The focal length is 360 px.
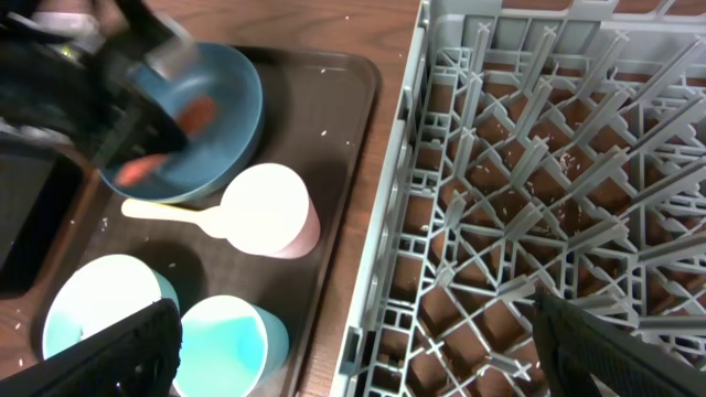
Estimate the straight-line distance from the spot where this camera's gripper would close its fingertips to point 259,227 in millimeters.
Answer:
203

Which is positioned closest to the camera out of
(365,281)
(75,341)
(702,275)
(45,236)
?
(365,281)

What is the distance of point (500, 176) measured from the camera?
345mm

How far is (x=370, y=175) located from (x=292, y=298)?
145mm

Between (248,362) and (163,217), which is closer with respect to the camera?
(248,362)

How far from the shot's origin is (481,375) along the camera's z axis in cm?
29.2

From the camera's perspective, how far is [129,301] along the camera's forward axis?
36.8cm

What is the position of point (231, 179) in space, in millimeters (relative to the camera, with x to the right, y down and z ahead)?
(-129, -19, 388)

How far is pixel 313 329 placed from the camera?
331mm

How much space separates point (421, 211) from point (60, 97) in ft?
0.99

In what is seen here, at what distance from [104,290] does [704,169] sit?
0.52 m

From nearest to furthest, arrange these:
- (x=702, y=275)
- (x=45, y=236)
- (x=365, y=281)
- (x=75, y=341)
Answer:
(x=365, y=281)
(x=702, y=275)
(x=75, y=341)
(x=45, y=236)

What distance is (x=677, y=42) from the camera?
322 millimetres

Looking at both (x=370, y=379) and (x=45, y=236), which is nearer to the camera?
(x=370, y=379)

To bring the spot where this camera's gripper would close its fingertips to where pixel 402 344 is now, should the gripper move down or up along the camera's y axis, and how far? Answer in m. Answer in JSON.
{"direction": "down", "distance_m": 0.093}

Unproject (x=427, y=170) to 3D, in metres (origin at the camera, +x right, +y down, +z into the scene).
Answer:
(0.078, -0.026, 0.358)

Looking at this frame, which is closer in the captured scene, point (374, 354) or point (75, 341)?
point (374, 354)

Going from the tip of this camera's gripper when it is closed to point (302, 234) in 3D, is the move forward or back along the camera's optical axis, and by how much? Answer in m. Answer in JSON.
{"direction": "forward", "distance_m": 0.198}

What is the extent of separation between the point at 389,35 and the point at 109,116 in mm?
316

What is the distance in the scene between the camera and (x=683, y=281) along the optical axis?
0.28 meters

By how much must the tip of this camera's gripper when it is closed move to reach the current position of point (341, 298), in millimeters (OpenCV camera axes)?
(-7, 61, 242)

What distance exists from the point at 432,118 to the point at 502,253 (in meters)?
0.15

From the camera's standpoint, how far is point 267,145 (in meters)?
0.41

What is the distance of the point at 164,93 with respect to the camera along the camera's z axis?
1.462ft

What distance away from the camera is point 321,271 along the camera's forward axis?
0.34 m

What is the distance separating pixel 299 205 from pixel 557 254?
0.23 metres

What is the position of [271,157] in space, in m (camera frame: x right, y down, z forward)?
(-0.088, -0.045, 0.405)
